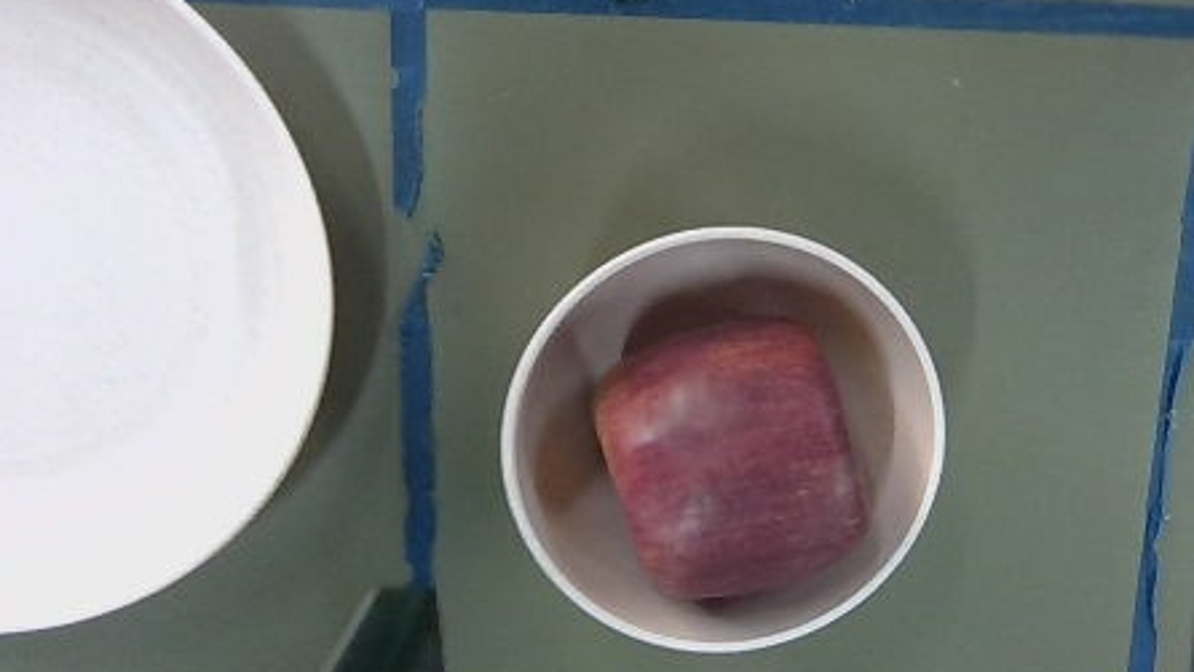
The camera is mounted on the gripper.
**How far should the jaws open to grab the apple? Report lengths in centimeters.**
6.0 centimeters

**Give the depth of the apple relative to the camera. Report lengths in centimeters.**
31.7 centimeters

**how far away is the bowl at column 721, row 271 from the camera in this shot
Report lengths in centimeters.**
36.2 centimeters

